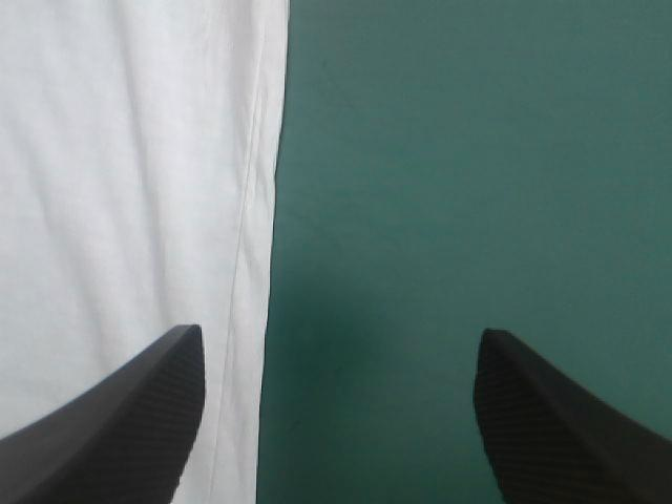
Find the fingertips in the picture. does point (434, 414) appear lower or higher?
Lower.
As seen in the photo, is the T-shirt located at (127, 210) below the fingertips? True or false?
False.
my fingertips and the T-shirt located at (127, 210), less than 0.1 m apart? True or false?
False.
